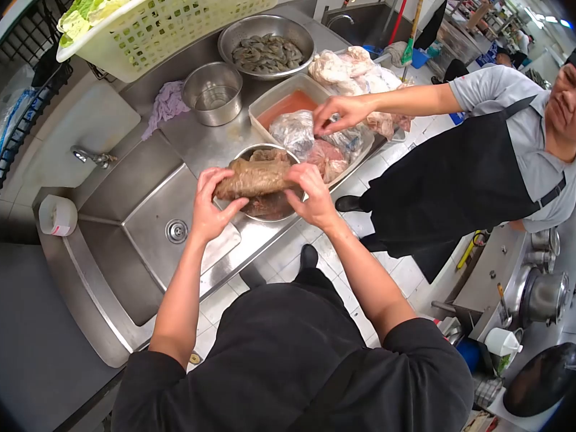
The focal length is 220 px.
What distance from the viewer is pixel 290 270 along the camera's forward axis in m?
1.447

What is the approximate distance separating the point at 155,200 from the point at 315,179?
873 millimetres

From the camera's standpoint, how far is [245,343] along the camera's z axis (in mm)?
291

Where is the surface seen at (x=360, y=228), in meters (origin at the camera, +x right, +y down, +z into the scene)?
(0.527, 0.093, 1.559)

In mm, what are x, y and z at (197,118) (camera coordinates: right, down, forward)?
(-298, -322, 641)

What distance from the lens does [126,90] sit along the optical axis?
0.470m

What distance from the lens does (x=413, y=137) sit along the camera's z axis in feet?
5.810

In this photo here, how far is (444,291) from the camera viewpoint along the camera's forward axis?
1.618 metres

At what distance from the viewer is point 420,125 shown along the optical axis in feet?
5.557

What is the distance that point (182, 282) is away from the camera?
383 millimetres

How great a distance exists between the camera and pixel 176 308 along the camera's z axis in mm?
360

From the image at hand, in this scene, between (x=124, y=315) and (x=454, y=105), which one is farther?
(x=124, y=315)

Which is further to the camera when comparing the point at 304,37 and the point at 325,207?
the point at 304,37

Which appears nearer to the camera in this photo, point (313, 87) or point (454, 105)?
point (454, 105)

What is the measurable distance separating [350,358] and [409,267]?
64.01 inches

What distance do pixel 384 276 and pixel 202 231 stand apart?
370 millimetres

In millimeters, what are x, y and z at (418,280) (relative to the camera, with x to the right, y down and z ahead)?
(1083, 541, 1546)

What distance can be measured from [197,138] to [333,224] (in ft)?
1.697

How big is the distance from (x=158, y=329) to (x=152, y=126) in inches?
26.12

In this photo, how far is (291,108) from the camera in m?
0.750

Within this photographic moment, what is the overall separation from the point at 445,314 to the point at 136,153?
2.357 meters
